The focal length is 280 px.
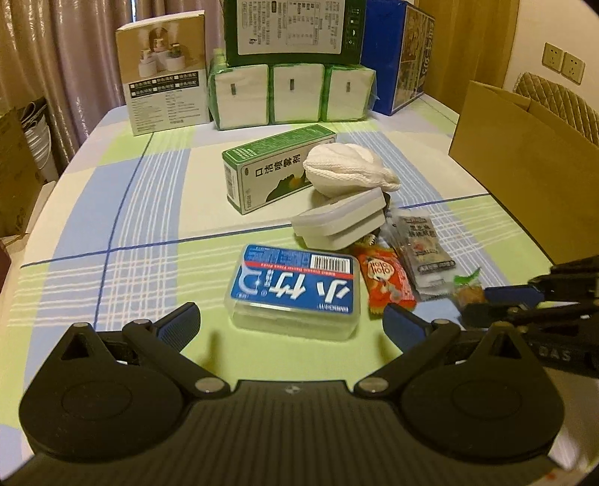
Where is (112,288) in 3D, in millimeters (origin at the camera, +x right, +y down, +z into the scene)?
(-150, 42, 196)

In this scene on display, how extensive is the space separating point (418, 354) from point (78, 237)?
0.307 m

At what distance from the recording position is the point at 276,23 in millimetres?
293

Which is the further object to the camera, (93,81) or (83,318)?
(93,81)

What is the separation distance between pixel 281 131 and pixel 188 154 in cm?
13.7

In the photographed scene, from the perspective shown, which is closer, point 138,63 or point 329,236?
point 329,236

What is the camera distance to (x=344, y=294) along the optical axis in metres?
0.169

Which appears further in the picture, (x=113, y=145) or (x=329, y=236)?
(x=113, y=145)

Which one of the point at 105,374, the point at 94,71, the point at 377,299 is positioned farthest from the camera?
the point at 94,71

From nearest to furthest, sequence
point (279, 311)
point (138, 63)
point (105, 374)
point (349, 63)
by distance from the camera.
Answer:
point (105, 374) → point (279, 311) → point (138, 63) → point (349, 63)

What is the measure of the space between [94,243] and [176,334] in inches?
7.41

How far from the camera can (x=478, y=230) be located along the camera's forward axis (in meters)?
0.263

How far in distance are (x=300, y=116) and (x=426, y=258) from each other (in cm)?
30.0

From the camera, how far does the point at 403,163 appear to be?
1.128ft

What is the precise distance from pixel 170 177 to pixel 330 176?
0.197 meters

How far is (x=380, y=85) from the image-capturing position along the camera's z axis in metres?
0.435

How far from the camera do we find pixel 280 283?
0.174 metres

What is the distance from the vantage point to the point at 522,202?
0.857 ft

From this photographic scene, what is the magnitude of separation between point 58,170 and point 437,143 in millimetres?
1608

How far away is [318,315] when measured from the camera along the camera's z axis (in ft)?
0.532

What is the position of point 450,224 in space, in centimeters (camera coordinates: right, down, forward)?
(16.9, -1.6, 26.7)

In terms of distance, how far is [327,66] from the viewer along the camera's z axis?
35.6cm

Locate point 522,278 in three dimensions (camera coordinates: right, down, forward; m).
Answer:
(0.235, 0.041, 0.215)
